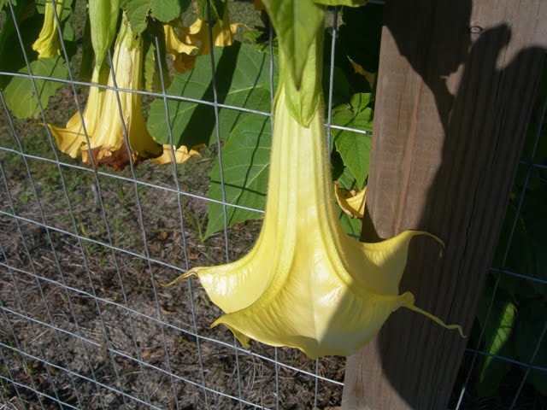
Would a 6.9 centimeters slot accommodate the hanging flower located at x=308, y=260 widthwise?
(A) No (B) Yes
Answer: (A) No
